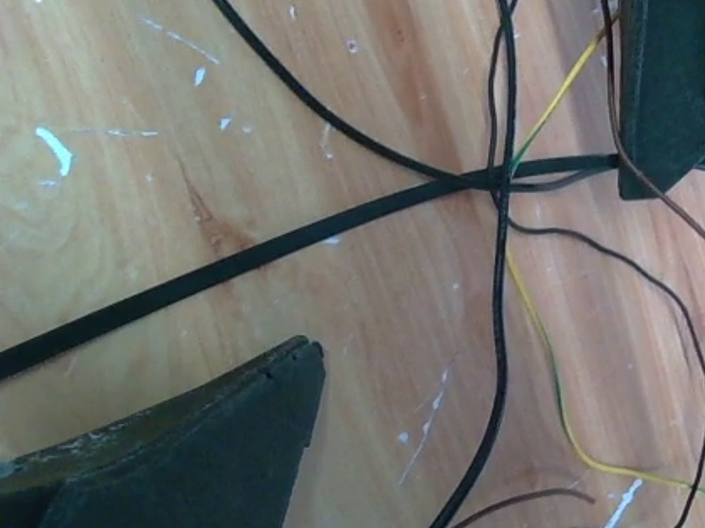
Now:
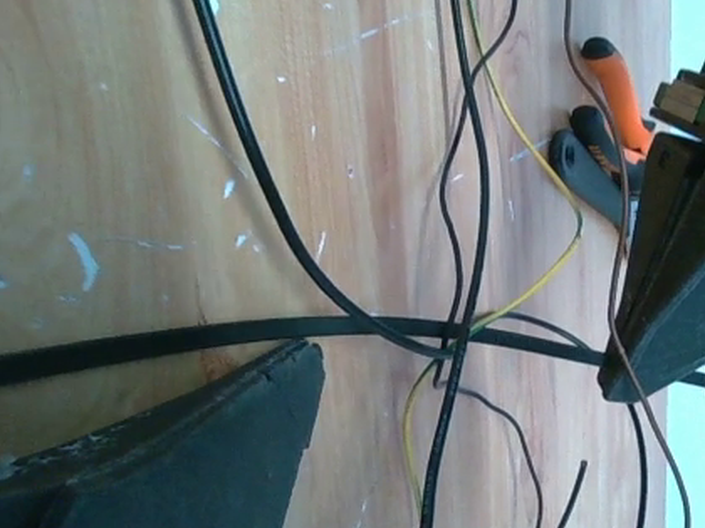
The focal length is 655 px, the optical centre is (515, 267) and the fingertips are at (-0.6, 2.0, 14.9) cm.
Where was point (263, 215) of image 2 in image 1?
[245, 97]
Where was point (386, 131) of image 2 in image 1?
[393, 0]
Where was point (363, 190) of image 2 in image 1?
[373, 62]
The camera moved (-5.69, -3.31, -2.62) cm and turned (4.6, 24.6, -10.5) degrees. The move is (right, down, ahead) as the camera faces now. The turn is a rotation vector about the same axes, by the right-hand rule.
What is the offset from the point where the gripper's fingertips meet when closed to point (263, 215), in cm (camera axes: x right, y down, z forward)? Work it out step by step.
Same point in image 1: (245, 97)
Lens distortion: small
Without the rotation = (245, 97) rotated by (-4.6, -24.6, 10.5) degrees = (-122, 15)
Disparity in x = -122 - 263 = -385 px
Pixels from centre = -122 - 515 = -637 px
Depth = (focal length * move right - pixels from centre * move ahead) / disparity = (655 * (-5.69) - (-637) * (-2.62)) / (-385) = (-3726.95 - 1668.94) / (-385) = -5395.89 / (-385) = 14.0 cm
Right of the camera = (x - centre x) * depth / focal length = (263 - 515) * 14.0 / 655 = -5.4 cm
Down from the camera = (y - centre y) * depth / focal length = (215 - 267) * 14.0 / 655 = -1.1 cm
Offset = (right, down, depth) - fingertips = (-5.4, -1.1, 14.0) - (-0.6, 2.0, 14.9) = (-4.8, -3.1, -0.9) cm
Would the fingertips close on that exact spot? no
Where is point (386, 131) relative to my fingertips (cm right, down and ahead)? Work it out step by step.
Same point in image 1: (393, 0)
Lens distortion: small
Without the rotation = (393, 0) rotated by (-4.6, -24.6, 10.5) degrees = (126, -29)
Disparity in x = 126 - 386 = -260 px
Pixels from centre = 126 - 515 = -389 px
Depth = (focal length * move right - pixels from centre * move ahead) / disparity = (655 * (-5.69) - (-389) * (-2.62)) / (-260) = (-3726.95 - 1019.18) / (-260) = -4746.13 / (-260) = 18.3 cm
Right of the camera = (x - centre x) * depth / focal length = (386 - 515) * 18.3 / 655 = -3.6 cm
Down from the camera = (y - centre y) * depth / focal length = (131 - 267) * 18.3 / 655 = -3.8 cm
Offset = (right, down, depth) - fingertips = (-3.6, -3.8, 18.3) - (-0.6, 2.0, 14.9) = (-3.0, -5.8, 3.4) cm
Would the fingertips close on that exact spot? no
